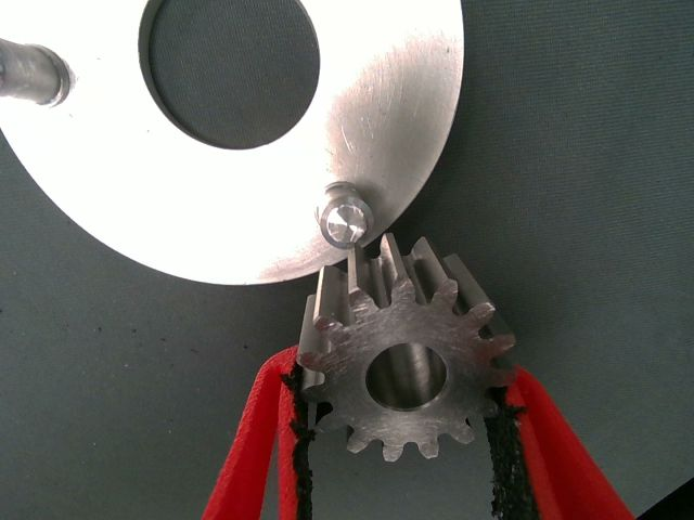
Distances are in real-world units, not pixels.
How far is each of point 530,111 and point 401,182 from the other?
0.167 ft

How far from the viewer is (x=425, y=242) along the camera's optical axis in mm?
95

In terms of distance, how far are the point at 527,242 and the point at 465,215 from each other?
2.7cm

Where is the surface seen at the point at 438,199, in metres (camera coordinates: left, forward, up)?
(-0.029, 0.143, 0.022)

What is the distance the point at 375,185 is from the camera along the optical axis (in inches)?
5.10

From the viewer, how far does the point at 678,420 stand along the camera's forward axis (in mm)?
186

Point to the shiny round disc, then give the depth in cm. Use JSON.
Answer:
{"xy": [260, 195], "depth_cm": 12.8}

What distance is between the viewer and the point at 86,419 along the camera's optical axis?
0.155 m

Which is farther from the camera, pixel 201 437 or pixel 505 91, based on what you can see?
pixel 201 437

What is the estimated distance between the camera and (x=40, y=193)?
129mm

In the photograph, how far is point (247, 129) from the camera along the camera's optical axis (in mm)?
128

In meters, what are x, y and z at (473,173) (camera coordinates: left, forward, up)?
(-0.040, 0.142, 0.031)

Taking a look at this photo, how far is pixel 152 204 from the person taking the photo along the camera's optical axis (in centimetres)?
12.6

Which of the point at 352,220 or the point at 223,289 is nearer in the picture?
the point at 352,220

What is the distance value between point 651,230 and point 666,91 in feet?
0.159

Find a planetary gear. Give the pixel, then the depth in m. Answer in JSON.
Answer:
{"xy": [407, 363], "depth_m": 0.084}

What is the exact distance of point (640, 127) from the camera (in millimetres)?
143

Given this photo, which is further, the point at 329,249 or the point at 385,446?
the point at 329,249
